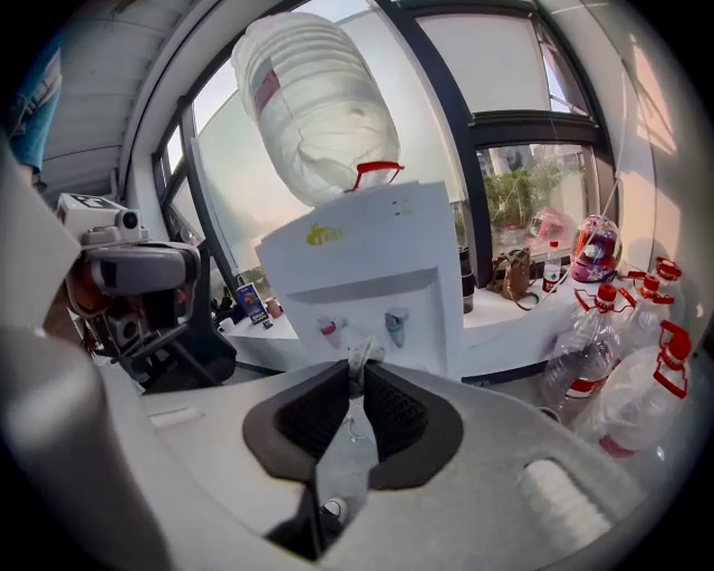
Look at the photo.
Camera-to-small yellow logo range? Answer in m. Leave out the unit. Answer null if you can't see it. 0.206
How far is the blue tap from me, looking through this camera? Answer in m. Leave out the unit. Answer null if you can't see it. 0.219
